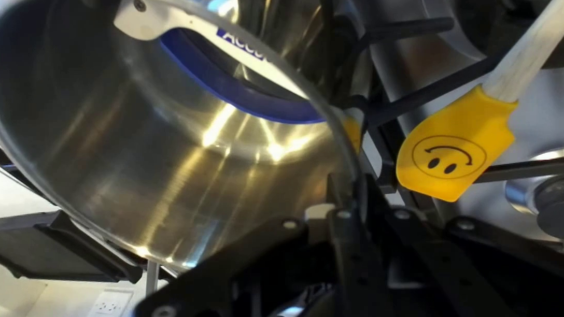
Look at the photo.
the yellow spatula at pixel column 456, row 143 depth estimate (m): 0.25
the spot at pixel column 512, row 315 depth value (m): 0.08
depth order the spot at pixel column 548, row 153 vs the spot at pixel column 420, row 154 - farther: spot at pixel column 548, row 153
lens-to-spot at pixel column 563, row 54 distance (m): 0.24
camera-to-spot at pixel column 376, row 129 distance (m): 0.31
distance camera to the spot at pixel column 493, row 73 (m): 0.22
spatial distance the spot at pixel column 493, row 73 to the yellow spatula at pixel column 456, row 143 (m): 0.05
